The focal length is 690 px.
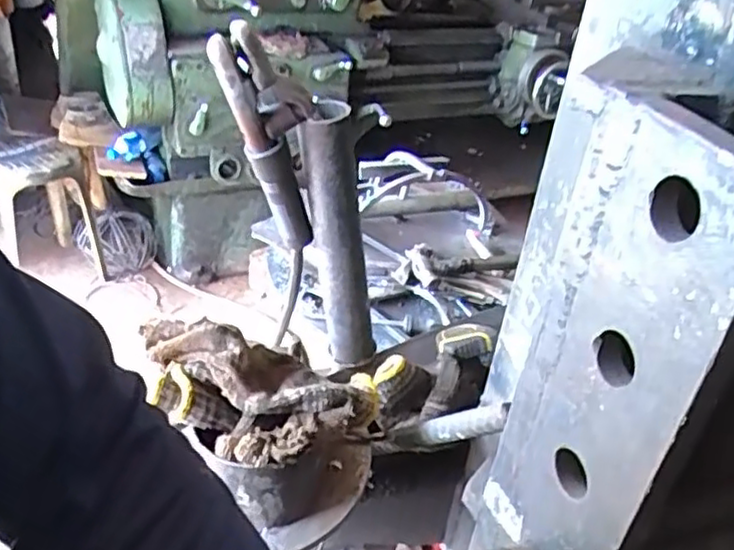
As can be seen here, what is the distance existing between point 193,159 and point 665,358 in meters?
2.004

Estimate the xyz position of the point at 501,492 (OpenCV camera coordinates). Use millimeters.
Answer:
(101, 163, 517)

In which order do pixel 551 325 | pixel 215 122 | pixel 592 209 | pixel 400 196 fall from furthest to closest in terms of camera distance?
pixel 215 122, pixel 400 196, pixel 551 325, pixel 592 209

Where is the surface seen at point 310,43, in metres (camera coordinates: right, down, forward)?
(-0.175, -0.717, 2.133)

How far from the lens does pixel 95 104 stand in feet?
7.637

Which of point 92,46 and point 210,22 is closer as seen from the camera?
point 210,22

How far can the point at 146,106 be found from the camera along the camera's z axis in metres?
1.967

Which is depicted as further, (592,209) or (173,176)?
(173,176)

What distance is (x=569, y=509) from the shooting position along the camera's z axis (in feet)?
1.442

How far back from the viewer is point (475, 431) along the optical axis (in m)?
0.534

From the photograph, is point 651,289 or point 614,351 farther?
point 614,351

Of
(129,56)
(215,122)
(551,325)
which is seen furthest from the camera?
(215,122)

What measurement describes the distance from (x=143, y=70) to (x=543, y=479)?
1.781m

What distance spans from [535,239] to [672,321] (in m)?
0.243

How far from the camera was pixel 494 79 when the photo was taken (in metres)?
2.409

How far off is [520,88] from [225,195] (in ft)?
3.436

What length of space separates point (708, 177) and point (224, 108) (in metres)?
1.982

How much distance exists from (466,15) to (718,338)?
8.161 ft

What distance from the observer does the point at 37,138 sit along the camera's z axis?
226.0 centimetres

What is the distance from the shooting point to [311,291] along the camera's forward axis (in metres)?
0.930

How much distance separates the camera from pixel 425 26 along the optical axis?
2429mm

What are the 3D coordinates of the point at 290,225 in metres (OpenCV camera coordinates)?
(-0.075, -0.049, 0.677)

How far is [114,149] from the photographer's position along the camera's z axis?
217.7 cm
